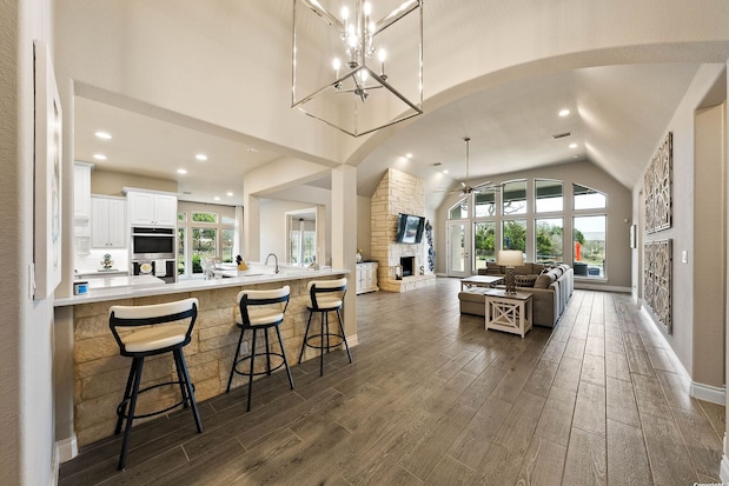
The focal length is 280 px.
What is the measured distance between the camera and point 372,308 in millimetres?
5713

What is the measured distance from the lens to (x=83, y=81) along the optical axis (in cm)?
182

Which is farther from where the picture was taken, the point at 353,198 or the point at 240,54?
the point at 353,198

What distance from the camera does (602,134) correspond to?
4975mm

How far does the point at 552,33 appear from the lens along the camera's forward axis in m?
2.00

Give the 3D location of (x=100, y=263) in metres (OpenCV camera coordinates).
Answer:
(-5.23, 0.40, 5.62)

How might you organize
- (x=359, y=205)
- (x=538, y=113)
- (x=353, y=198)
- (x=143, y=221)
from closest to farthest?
(x=353, y=198), (x=538, y=113), (x=143, y=221), (x=359, y=205)

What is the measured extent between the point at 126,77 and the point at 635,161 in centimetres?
712

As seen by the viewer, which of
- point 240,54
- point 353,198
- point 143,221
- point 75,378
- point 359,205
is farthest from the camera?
point 359,205

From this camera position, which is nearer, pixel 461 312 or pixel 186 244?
pixel 461 312

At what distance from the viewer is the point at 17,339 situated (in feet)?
2.78

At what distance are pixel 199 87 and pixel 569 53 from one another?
2.78 m

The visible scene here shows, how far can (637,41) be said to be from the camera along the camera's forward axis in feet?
5.65

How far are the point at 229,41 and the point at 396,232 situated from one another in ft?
20.1

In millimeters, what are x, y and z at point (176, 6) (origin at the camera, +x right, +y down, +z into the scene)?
(-1449, -1818, 2193)

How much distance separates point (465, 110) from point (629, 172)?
394 cm

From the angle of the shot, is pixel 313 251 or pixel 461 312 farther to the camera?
pixel 313 251

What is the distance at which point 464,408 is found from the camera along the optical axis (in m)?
2.22

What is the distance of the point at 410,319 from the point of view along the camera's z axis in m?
4.87

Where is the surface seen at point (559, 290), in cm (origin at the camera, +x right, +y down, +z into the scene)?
(340, 83, 487)

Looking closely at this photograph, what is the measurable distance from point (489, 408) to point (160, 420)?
2535 mm

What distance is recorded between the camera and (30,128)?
0.93 meters

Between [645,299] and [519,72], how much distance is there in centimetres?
505
